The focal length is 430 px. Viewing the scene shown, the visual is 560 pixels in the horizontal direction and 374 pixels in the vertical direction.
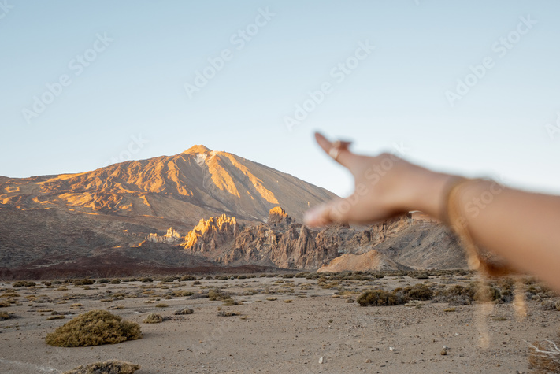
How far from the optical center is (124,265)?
216ft

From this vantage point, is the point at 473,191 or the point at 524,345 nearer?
the point at 473,191

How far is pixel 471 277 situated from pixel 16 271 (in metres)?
57.9

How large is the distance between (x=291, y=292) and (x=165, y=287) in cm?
1207

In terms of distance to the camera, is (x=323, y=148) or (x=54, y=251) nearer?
(x=323, y=148)

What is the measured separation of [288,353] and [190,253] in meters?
67.4

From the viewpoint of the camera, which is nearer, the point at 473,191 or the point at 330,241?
the point at 473,191

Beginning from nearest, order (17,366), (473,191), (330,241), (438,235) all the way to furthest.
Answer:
(473,191)
(17,366)
(438,235)
(330,241)

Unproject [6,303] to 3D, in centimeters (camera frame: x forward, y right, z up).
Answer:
(2247, -1448, -620)

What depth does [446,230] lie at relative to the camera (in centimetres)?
120

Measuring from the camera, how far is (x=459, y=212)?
0.93 meters

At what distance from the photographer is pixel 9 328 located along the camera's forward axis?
15.0 m

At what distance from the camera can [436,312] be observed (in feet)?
51.6

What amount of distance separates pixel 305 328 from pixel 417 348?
429 centimetres

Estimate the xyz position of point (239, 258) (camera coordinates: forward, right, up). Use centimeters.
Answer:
(7180, -684, -1209)

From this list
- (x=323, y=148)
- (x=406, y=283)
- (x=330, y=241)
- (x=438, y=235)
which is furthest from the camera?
(x=330, y=241)

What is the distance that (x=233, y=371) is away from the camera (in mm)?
8902

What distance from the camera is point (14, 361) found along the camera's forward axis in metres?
10.3

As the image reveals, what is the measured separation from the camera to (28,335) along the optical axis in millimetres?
13580

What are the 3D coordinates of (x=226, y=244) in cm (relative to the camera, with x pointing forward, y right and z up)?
(7792, -970, -1053)

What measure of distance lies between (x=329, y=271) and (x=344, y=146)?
55.4 m

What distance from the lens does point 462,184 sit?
0.94 metres

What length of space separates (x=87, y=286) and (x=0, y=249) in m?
43.0
